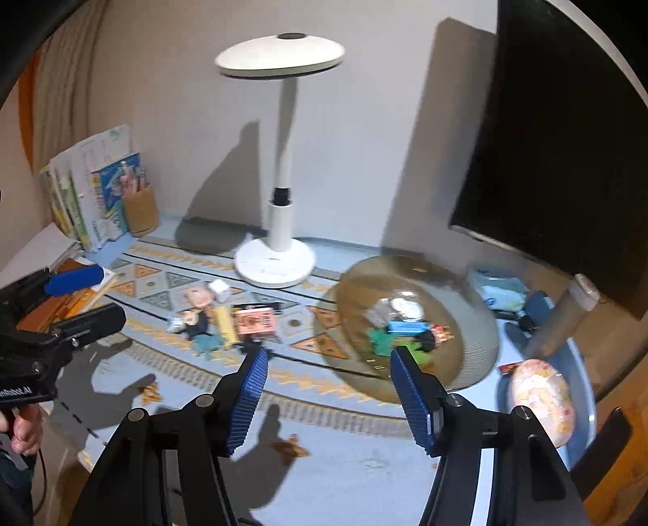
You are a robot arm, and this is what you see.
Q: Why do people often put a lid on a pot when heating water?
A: A lid keeps the heat in, so the water boils sooner.
Q: From this vantage point, how far off is the mat seen at [357, 457]?
A: 243 mm
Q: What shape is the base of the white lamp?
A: The base of the lamp is round.
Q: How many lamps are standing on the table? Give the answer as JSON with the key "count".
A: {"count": 1}
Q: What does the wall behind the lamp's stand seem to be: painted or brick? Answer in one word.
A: Painted
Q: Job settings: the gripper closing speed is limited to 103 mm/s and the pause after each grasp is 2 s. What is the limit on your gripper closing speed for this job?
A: 103 mm/s
